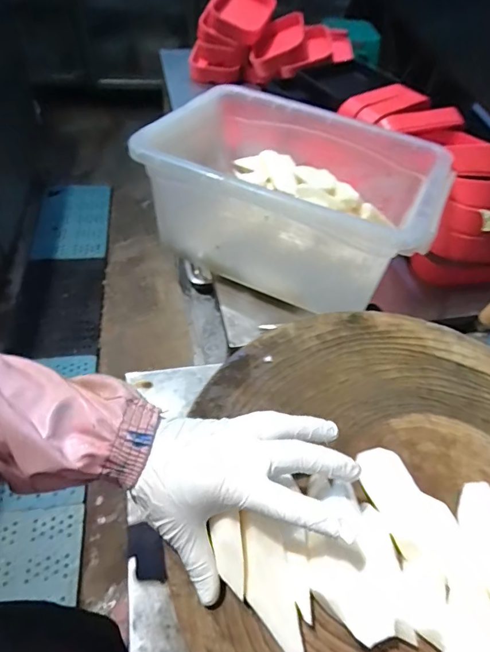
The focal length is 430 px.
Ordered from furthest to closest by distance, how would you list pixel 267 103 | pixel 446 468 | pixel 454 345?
pixel 267 103, pixel 454 345, pixel 446 468

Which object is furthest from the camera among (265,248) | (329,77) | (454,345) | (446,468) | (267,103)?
(329,77)

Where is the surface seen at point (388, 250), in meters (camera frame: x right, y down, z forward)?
(0.156, -0.082, 0.466)

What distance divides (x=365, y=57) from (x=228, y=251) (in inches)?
82.00

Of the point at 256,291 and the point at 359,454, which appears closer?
the point at 359,454

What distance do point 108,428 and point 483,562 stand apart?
0.974 feet

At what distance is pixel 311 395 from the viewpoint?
0.426 metres

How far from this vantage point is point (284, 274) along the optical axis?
574 mm

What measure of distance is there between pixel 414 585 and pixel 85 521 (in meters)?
1.033

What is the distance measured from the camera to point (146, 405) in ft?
1.065

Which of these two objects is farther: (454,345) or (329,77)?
(329,77)

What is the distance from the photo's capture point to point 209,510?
0.995ft

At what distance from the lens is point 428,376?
1.465ft

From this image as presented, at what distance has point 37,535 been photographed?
111.5 centimetres

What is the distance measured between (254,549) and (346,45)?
1.112 metres

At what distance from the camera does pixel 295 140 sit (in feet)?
2.281

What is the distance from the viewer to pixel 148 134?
0.596 m

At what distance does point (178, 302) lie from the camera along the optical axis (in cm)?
157.8

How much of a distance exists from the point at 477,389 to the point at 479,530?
0.151 meters

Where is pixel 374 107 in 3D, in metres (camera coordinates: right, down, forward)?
(0.236, -0.398, 0.779)

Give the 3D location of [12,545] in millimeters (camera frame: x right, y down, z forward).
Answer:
(-592, 562, 1094)

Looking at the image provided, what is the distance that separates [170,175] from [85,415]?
351 millimetres
